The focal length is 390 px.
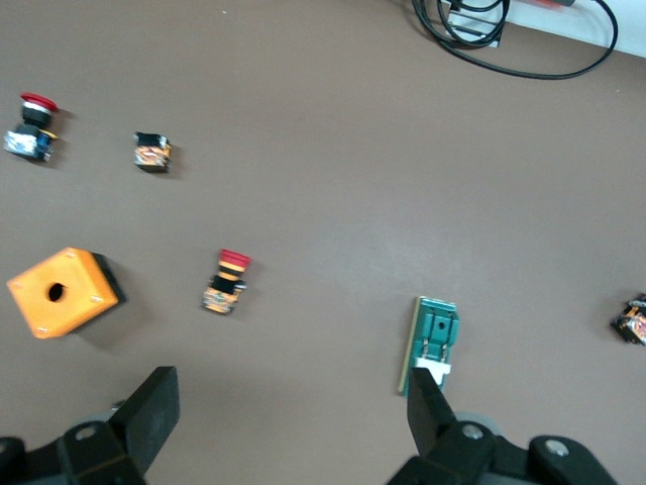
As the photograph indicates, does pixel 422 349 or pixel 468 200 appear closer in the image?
pixel 422 349

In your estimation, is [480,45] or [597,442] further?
[480,45]

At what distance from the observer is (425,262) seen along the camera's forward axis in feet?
1.649

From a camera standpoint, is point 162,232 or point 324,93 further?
point 324,93

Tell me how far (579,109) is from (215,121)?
0.500 meters

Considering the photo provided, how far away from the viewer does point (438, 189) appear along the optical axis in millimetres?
516

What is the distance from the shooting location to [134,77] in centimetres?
52.4

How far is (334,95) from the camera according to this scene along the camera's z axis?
529 mm

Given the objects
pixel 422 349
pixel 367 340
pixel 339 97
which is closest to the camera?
pixel 422 349

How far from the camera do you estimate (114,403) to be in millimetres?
468

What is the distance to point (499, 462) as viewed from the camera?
0.325 ft

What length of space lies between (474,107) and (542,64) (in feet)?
0.393

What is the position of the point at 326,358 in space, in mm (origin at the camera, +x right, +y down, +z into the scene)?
(1, 137, 482)

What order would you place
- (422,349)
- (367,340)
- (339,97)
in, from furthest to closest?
(339,97) > (367,340) > (422,349)

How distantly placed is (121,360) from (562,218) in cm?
59.2

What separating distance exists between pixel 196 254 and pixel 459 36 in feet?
1.510

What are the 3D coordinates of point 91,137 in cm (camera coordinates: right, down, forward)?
(-30.9, -14.4, 51.1)

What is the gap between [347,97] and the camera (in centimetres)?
52.9

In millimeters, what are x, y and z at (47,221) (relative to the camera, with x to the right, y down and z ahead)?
(-355, -32, 494)

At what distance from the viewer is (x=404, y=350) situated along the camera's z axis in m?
0.487

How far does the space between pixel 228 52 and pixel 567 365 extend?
0.606 m

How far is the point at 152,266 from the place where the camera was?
0.491 m

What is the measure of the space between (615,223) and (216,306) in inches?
20.80
